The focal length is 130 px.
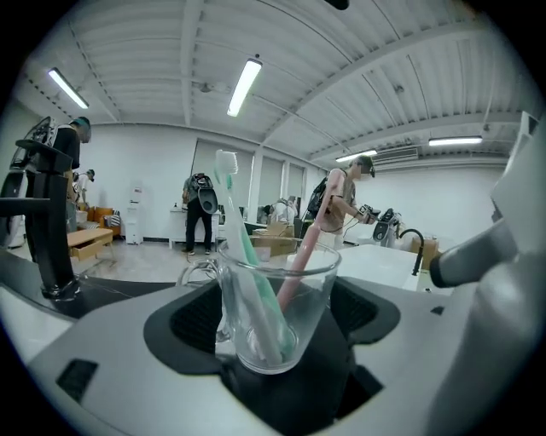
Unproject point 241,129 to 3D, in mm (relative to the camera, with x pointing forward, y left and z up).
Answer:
(2787, 843, 2202)

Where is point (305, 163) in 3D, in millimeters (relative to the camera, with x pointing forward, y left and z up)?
(4234, -1042, 1862)

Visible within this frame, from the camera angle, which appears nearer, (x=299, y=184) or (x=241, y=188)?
(x=241, y=188)

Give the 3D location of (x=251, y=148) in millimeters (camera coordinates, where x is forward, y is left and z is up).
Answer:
(3279, 676, 1901)

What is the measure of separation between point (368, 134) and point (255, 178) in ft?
10.000

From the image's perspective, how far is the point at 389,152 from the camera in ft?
7.943

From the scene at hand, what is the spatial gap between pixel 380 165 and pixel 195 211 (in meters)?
4.665

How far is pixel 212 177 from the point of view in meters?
2.941

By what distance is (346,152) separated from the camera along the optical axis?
3114 millimetres

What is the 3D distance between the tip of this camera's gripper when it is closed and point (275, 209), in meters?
3.091

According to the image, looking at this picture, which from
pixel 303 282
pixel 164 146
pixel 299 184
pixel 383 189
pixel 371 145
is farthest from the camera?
pixel 299 184

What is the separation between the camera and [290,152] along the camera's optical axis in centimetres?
365.3

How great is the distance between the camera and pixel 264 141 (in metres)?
3.060

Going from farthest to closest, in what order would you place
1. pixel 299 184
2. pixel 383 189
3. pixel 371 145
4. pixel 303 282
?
pixel 299 184, pixel 383 189, pixel 371 145, pixel 303 282

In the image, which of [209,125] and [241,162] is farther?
[241,162]

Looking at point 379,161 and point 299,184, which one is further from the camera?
point 299,184

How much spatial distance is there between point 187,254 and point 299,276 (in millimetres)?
2555

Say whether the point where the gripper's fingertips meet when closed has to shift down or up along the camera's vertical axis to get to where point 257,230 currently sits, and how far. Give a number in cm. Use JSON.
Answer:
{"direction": "down", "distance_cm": 21.7}

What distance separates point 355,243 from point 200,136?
5425 mm

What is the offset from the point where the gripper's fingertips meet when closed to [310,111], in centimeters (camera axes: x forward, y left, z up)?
(190.8, -64.8, 209.6)

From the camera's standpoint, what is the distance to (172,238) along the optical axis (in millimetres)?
2089

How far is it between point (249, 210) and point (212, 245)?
1338 mm

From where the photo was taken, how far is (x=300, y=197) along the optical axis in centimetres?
441.1

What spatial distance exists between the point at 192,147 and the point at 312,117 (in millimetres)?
2795

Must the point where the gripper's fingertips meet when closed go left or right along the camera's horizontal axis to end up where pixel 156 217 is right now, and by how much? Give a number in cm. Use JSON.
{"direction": "left", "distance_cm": 262.7}

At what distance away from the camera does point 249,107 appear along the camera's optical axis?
2047 mm

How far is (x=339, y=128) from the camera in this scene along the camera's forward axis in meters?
2.356
